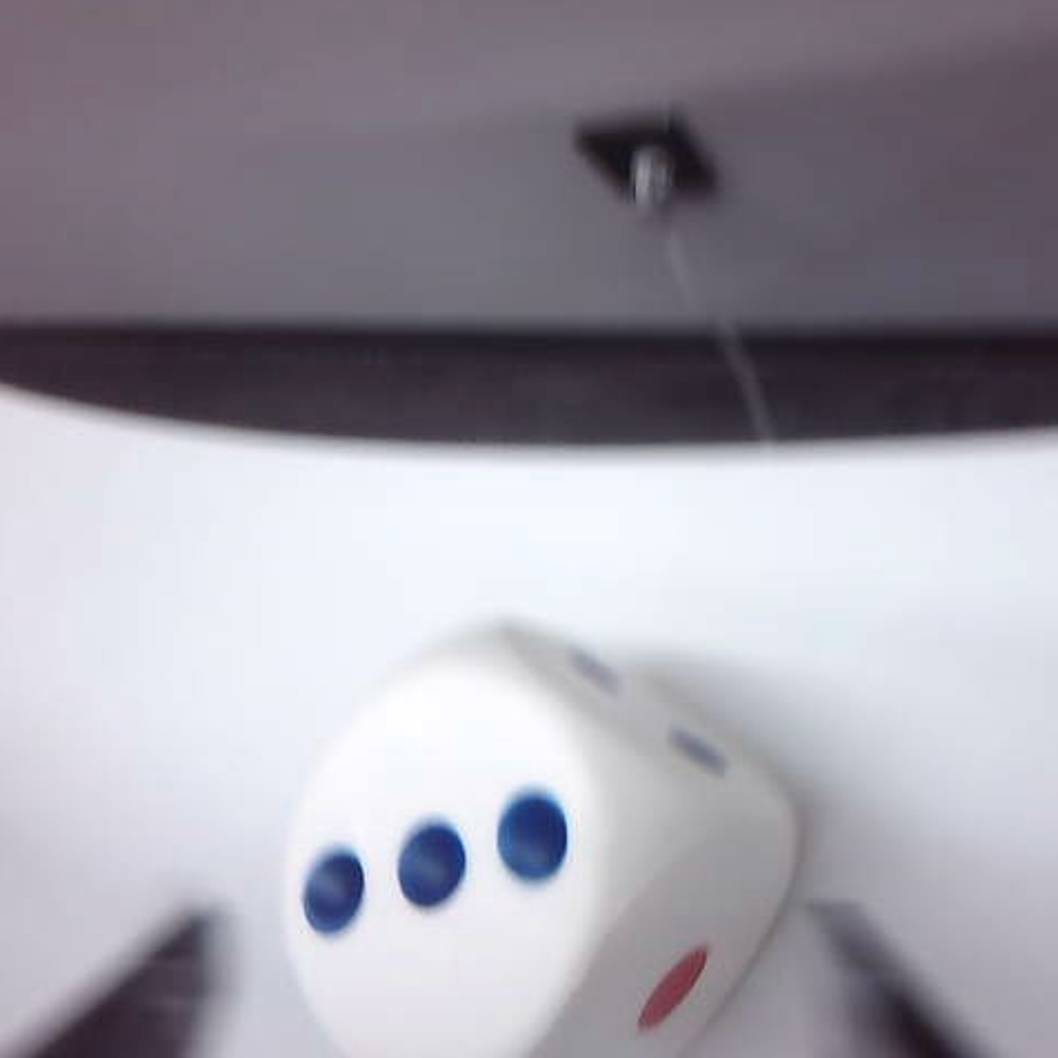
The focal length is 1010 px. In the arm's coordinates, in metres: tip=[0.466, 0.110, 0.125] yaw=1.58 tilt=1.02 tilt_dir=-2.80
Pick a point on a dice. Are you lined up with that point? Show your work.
Dice: at (539, 867)
Spot straight below the gripper: (927, 937)
Gap right in the picture ≈ -0.051 m
Gap up in the picture ≈ 0.009 m
Picture right, in the arm's axes = (cos(yaw), sin(yaw)) = (cos(1.58), sin(1.58)) = (-0.009, 1.000)
Picture up, in the arm's axes = (-sin(yaw), cos(yaw)) = (-1.000, -0.009)
Move = gap right * picture right + gap up * picture up = -0.051 * (-0.009, 1.000) + 0.009 * (-1.000, -0.009) = (-0.009, -0.051) m
New position = tip + move = (0.466, 0.110) + (-0.009, -0.051) = (0.457, 0.059) m
Distance to move = sqrt((-0.009)^2 + (-0.051)^2) = 0.052 m
Lined up (within 0.02 m)? 0.052 >= 0.02, so no
